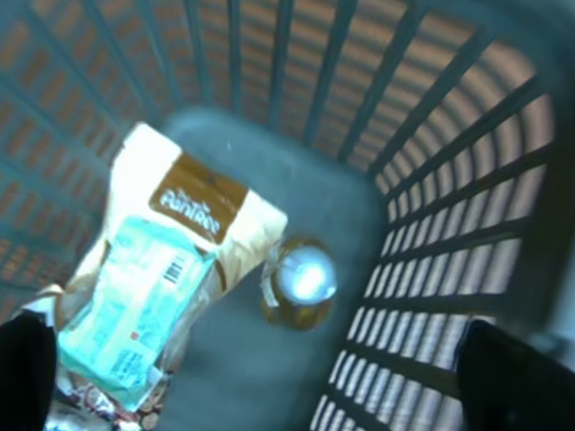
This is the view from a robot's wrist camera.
jaw tips to the bottle @ (297, 274) forward along the gripper's pointing direction (centimetres) = 11.9
L/R offset from the jaws to the bottle @ (297, 274) (centimetres; positive means right) = +2.6
